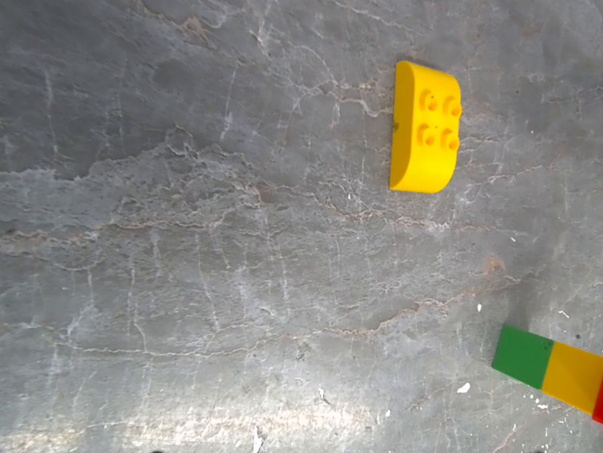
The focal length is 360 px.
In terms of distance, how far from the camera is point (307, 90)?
0.602 feet

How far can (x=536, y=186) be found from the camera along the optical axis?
248mm

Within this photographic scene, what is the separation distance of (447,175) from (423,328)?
0.089 meters

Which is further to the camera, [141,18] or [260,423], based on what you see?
[260,423]

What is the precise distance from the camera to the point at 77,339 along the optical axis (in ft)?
0.503

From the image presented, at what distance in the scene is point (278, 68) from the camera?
0.178m

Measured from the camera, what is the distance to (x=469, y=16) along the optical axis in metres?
0.218

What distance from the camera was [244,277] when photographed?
17.6 centimetres

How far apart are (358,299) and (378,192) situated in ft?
0.188

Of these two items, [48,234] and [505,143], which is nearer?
[48,234]

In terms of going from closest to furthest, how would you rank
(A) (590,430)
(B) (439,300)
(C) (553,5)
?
(B) (439,300) → (C) (553,5) → (A) (590,430)

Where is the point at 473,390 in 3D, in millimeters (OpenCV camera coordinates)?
(122, 109, 235)

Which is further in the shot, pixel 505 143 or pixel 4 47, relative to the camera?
pixel 505 143

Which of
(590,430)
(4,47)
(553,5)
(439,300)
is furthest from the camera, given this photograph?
(590,430)

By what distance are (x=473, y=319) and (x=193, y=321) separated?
17.9 cm

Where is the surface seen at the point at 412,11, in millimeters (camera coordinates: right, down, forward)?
(63, -110, 204)

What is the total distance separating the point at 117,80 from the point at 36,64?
24mm

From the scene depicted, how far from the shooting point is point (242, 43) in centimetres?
17.2

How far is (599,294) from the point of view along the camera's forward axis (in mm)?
287

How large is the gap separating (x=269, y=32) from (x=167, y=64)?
4.7cm

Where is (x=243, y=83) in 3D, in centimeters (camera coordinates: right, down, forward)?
(-2.4, -5.9, 17.3)

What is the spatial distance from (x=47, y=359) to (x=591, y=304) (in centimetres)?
37.5

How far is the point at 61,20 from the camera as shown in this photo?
150 millimetres
